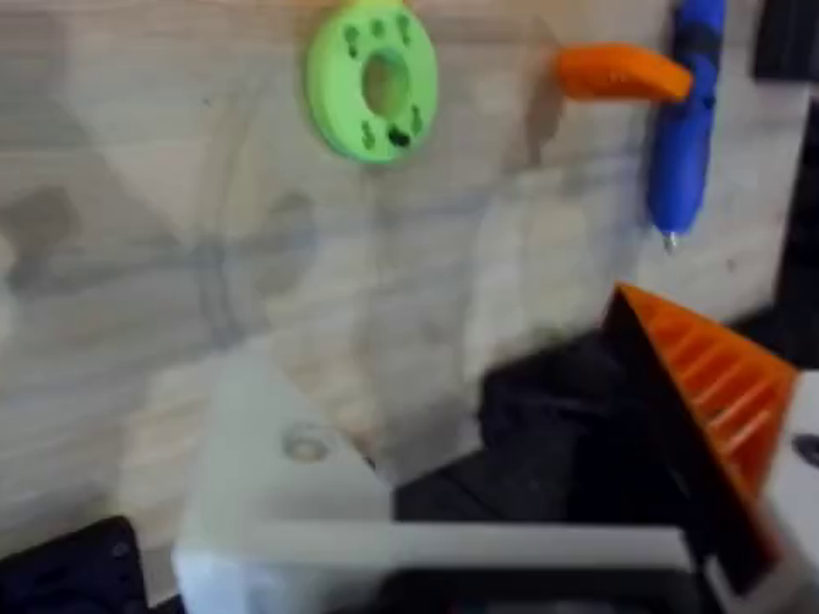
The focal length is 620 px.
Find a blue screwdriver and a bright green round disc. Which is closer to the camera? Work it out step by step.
Blue screwdriver: pixel (683, 121), depth ≈ 56.5 cm
Bright green round disc: pixel (372, 74), depth ≈ 37.0 cm
Depths: 37.0 < 56.5
Answer: bright green round disc
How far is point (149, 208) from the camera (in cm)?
31.9
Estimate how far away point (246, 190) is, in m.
0.350
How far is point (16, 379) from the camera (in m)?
0.295
